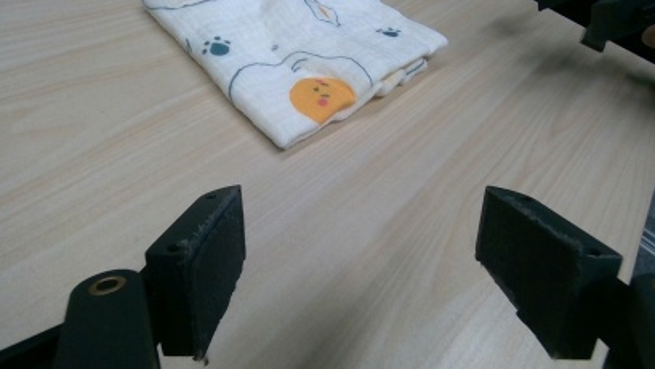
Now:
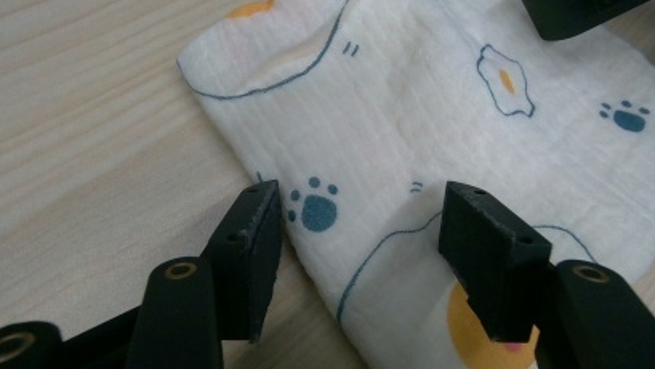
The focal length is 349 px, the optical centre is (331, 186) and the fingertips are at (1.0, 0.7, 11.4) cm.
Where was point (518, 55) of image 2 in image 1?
[331, 5]
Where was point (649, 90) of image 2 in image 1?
[402, 24]
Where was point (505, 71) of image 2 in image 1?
[322, 8]
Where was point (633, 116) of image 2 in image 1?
[392, 32]
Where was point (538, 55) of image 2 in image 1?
[340, 5]
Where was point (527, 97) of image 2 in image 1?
[335, 19]
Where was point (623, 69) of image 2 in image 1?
[390, 16]
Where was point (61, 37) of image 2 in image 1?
out of view
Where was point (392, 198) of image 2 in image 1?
[261, 50]
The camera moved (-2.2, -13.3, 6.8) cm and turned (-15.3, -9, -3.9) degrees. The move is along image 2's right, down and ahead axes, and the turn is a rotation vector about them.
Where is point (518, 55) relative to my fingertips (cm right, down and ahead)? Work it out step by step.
Same point in image 1: (331, 5)
Lens distortion: small
Without the rotation = (331, 5) rotated by (15.3, 9, 3.9) degrees = (411, -139)
Parallax in y = -139 - 55 = -194 px
Pixels from centre = -139 - 186 = -325 px
Depth = (focal length * move down - pixels from centre * move ahead) / parallax = (349 * (-13.3) - (-325) * 6.8) / (-194) = (-4641.7 - (-2210)) / (-194) = -2431.7 / (-194) = 12.5 cm
Right of the camera = (x - centre x) * depth / focal length = (518 - 331) * 12.5 / 349 = 6.7 cm
Down from the camera = (y - centre y) * depth / focal length = (55 - 186) * 12.5 / 349 = -4.7 cm
Offset = (right, down, depth) - fingertips = (6.7, -4.7, 12.5) - (1.0, 0.7, 11.4) = (5.7, -5.4, 1.1) cm
If I closed now, would that point be between the fingertips? no
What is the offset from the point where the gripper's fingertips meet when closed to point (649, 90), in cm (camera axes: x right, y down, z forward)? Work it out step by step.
Same point in image 1: (402, 24)
Lens distortion: small
Without the rotation = (402, 24) rotated by (15.3, 9, 3.9) degrees = (499, -114)
Parallax in y = -114 - 90 = -204 px
Pixels from centre = -114 - 186 = -300 px
Depth = (focal length * move down - pixels from centre * move ahead) / parallax = (349 * (-13.3) - (-300) * 6.8) / (-204) = (-4641.7 - (-2040)) / (-204) = -2601.7 / (-204) = 12.8 cm
Right of the camera = (x - centre x) * depth / focal length = (649 - 331) * 12.8 / 349 = 11.7 cm
Down from the camera = (y - centre y) * depth / focal length = (90 - 186) * 12.8 / 349 = -3.5 cm
Offset = (right, down, depth) - fingertips = (11.7, -3.5, 12.8) - (1.0, 0.7, 11.4) = (10.7, -4.2, 1.4) cm
If I closed now, would that point be between the fingertips? no
